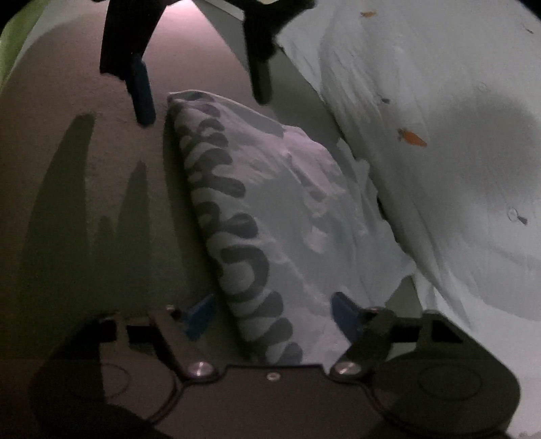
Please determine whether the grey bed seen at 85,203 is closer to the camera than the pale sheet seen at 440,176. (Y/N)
Y
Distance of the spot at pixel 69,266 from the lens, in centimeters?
11.3 centimeters
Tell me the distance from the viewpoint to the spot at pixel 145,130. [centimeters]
19.3 centimeters
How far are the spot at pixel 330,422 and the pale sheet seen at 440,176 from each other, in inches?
19.1 inches
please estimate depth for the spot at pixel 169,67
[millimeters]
255 millimeters
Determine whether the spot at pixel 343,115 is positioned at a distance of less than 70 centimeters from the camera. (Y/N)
Y
